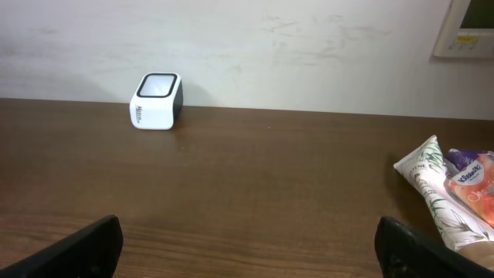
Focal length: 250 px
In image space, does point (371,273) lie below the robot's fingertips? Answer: Yes
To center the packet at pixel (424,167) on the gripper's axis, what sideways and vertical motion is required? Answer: 24.1 cm right, 10.3 cm down
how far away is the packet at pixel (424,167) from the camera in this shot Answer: Around 33.4 cm
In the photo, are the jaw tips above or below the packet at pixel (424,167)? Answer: Below
